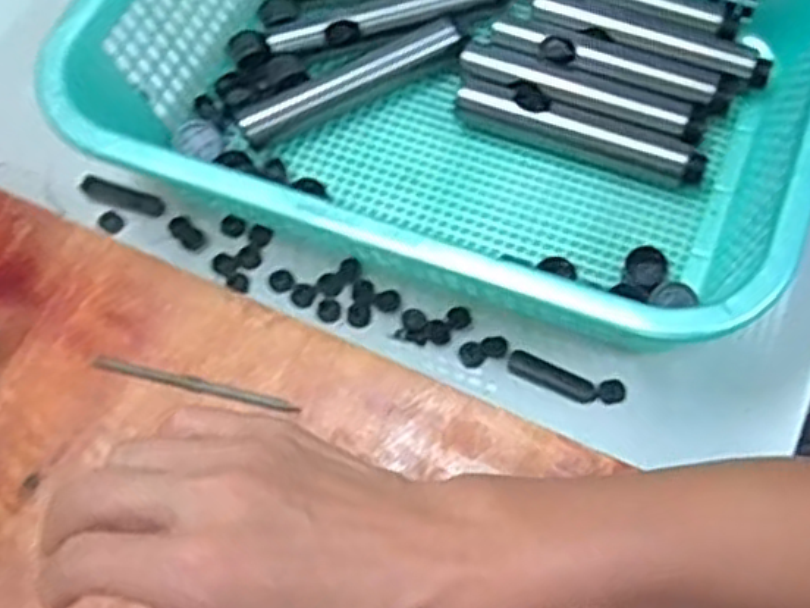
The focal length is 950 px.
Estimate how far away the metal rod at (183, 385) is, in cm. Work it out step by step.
Opposite edges: (93, 360), (300, 411)
True size: about 11.2 cm
Apparent size = sqrt((300 - 93)^2 + (411 - 360)^2) = 213 px
Depth = focal length * true size / apparent size = 950 * 11.2 / 213 = 50.0 cm
